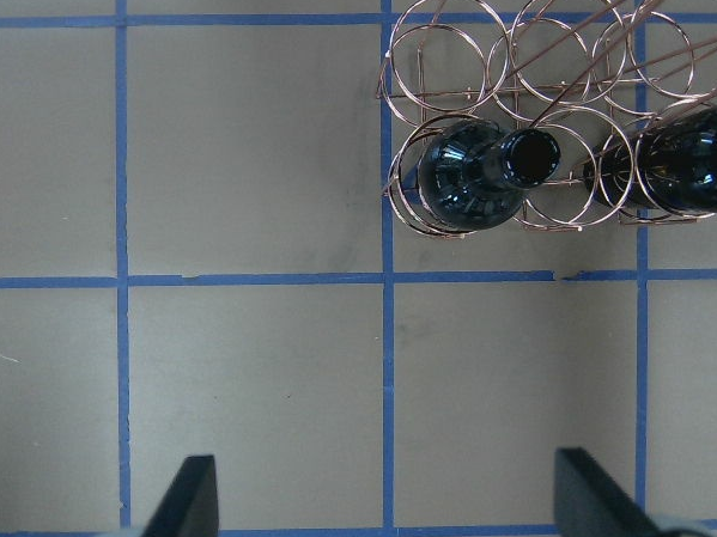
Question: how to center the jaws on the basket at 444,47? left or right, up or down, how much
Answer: Right 0.083 m; up 0.223 m

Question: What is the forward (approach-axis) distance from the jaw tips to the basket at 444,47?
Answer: 0.372 m

